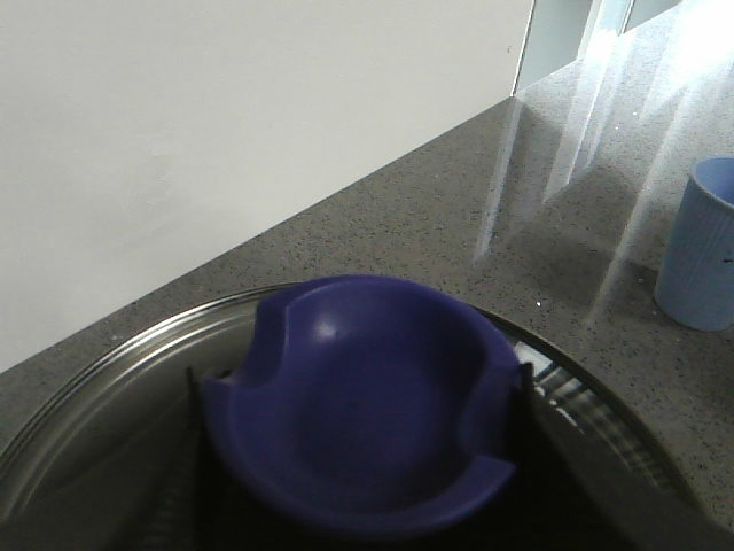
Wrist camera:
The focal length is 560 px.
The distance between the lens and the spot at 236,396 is 97 mm.
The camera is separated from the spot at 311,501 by 84 mm.
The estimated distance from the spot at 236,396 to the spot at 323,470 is 20 mm.
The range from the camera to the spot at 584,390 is 184 mm.
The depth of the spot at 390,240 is 458 mm.
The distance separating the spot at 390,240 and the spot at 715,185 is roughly 230 mm.
